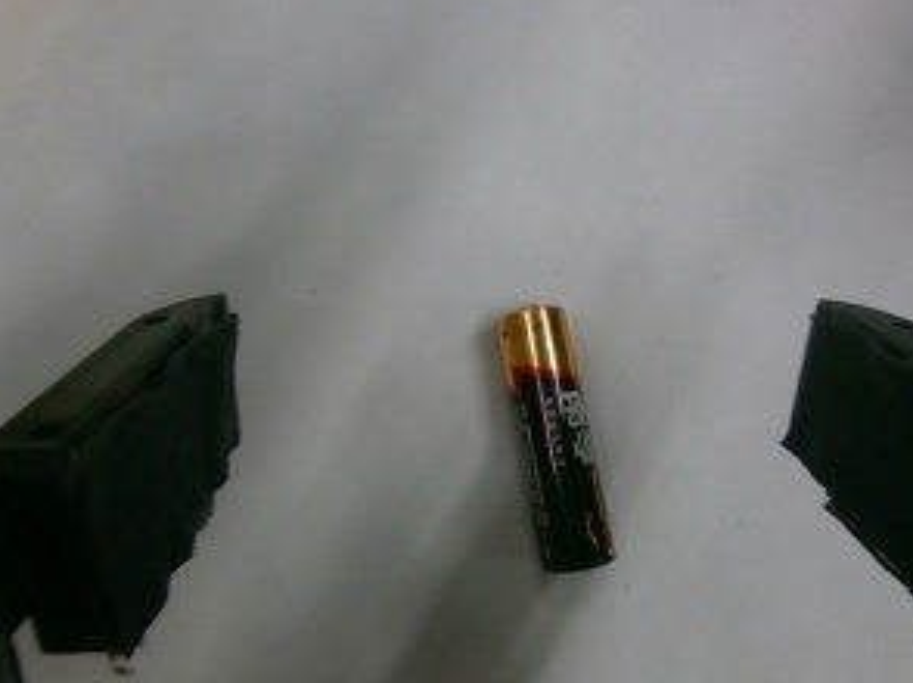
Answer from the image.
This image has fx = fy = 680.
(1) How long is the black-and-copper battery in actual size?
Solution: 48 millimetres.
(2) Quick one: is the black-and-copper battery under 30 millimetres wide? Reply YES or NO.
Solution: YES.
